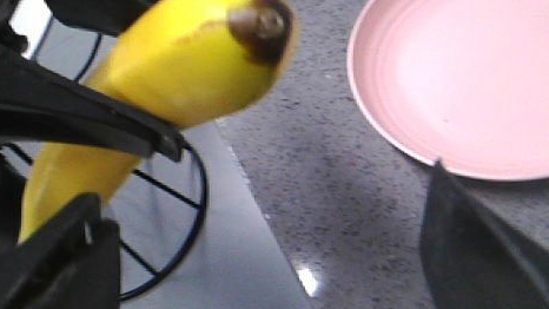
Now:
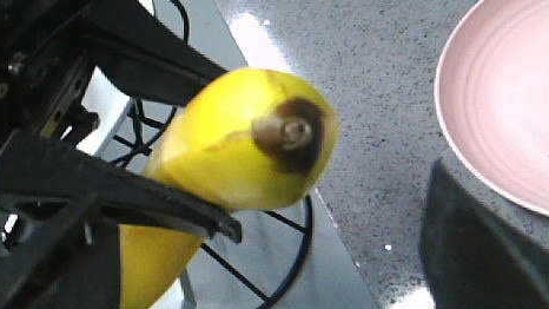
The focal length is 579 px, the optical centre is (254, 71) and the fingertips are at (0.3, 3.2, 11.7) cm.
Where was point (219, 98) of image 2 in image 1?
out of view
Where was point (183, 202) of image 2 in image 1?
[129, 115]
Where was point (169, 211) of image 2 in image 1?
[112, 124]
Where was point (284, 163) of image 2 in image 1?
[256, 54]
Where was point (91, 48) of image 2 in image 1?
out of view
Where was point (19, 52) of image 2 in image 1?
out of view
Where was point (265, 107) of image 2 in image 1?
[239, 1]
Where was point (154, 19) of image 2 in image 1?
out of view
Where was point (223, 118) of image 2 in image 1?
[195, 11]
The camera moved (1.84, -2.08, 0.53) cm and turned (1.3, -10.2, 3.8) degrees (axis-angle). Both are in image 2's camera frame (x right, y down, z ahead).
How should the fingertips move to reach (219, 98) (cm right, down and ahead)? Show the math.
Match in image 1: out of view, so can't triangulate
Depth ~ 14.4 cm
Right of the camera = (x - centre x) * depth / focal length = (219 - 254) * 14.4 / 579 = -0.9 cm
Down from the camera = (y - centre y) * depth / focal length = (98 - 71) * 14.4 / 579 = 0.7 cm
From the fingertips = (right, down, depth) - fingertips = (-0.9, 0.7, 14.4) - (0.3, 3.2, 11.7) = (-1.2, -2.5, 2.7) cm
If I closed now, would that point be between the fingertips? no
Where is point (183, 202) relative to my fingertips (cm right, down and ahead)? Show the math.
Match in image 1: (129, 115)
Lens distortion: small
With the camera's turn undone = (129, 115) rotated by (-1.3, 10.2, -3.8) degrees = (237, 132)
Shift in y = 132 - 202 = -70 px
Pixels from centre = 132 - 71 = 61 px
Depth = (focal length * move down - pixels from centre * move ahead) / shift = (579 * (-2.08) - 61 * 0.53) / (-70) = (-1204.32 - 32.33) / (-70) = -1236.65 / (-70) = 17.7 cm
Right of the camera = (x - centre x) * depth / focal length = (183 - 254) * 17.7 / 579 = -2.2 cm
Down from the camera = (y - centre y) * depth / focal length = (202 - 71) * 17.7 / 579 = 4.0 cm
From the fingertips = (right, down, depth) - fingertips = (-2.2, 4.0, 17.7) - (0.3, 3.2, 11.7) = (-2.5, 0.8, 6.0) cm
If I closed now, would that point be between the fingertips? no
